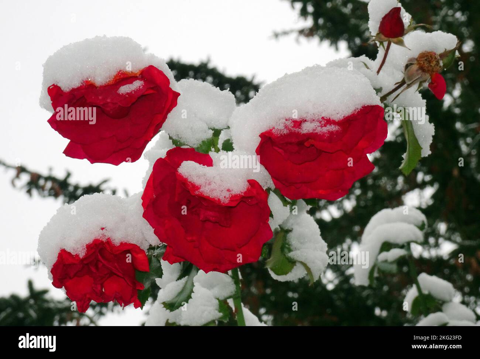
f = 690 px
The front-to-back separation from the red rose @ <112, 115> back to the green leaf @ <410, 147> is 8.4cm.
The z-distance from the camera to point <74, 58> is 42.4cm.
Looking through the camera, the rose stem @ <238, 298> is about 53.9cm away.
